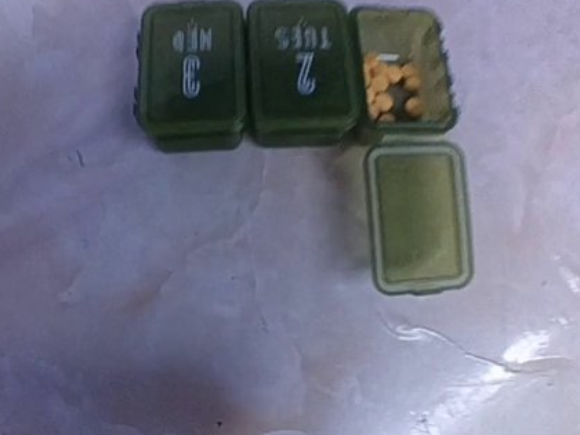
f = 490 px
lens-to-surface at x=474, y=10 distance:
6.3 inches.
distance from camera to the surface at x=35, y=140:
5.6 inches.
camera range to the surface at x=496, y=107:
6.1 inches.
measured distance the surface at x=377, y=315 to the surface at x=540, y=247:
2.4 inches.
the surface at x=377, y=315 observed depth:
5.6 inches.
